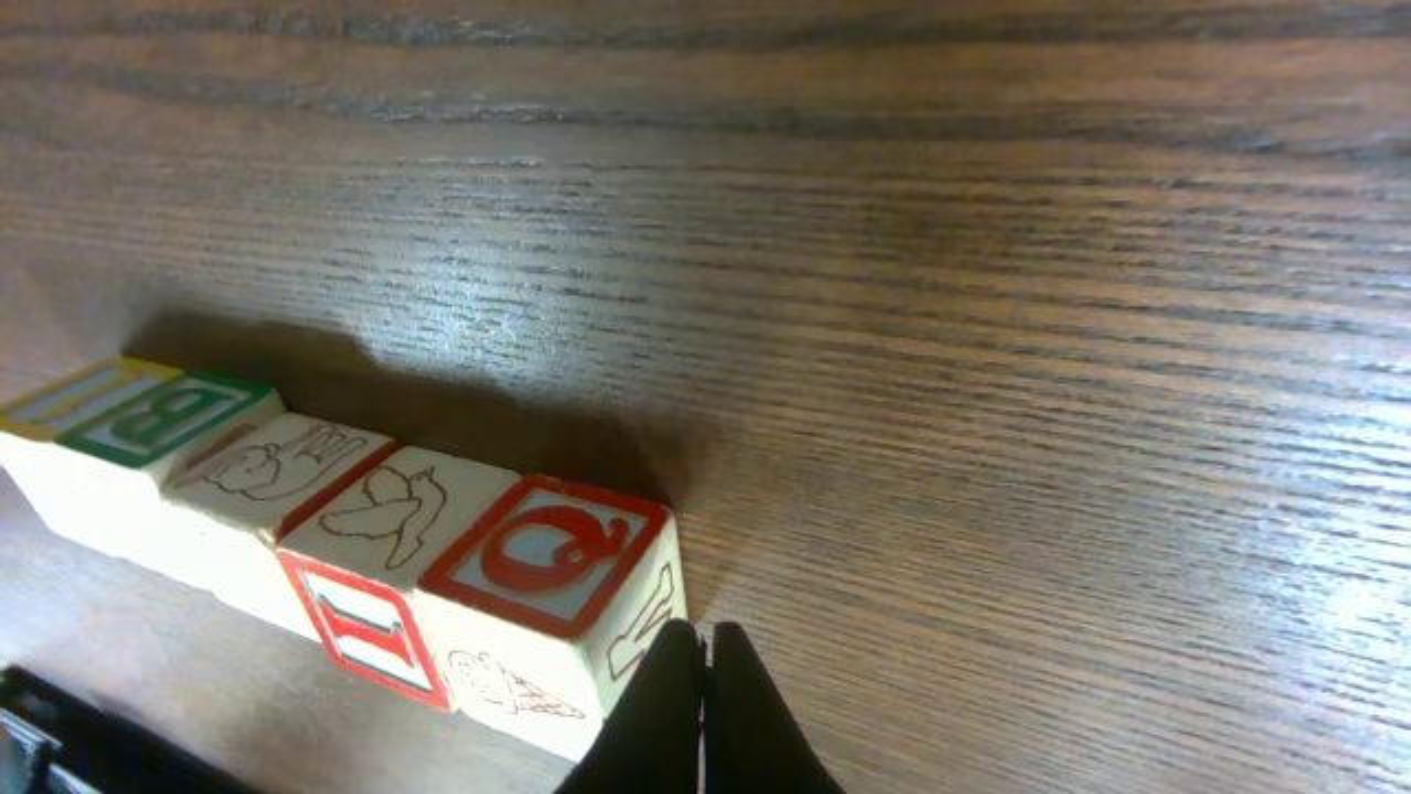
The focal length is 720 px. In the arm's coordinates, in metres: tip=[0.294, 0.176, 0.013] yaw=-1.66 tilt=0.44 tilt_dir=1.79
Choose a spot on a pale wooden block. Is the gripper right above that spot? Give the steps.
Pale wooden block: at (360, 552)
Where the gripper would land: (759, 546)
Error right in the picture: about -0.057 m
Error up in the picture: about 0.000 m
Picture right, in the arm's axes = (cos(yaw), sin(yaw)) = (cos(-1.66), sin(-1.66)) = (-0.089, -0.996)
Picture up, in the arm's axes = (-sin(yaw), cos(yaw)) = (0.996, -0.089)
Move = error right * picture right + error up * picture up = -0.057 * (-0.089, -0.996) + 0.000 * (0.996, -0.089) = (0.005, 0.057) m
Goal = tip + move = (0.294, 0.176) + (0.005, 0.057) = (0.299, 0.233) m
Length of the move = sqrt(0.005^2 + 0.057^2) = 0.057 m
Lined up (within 0.02 m)? 0.057 >= 0.02, so no
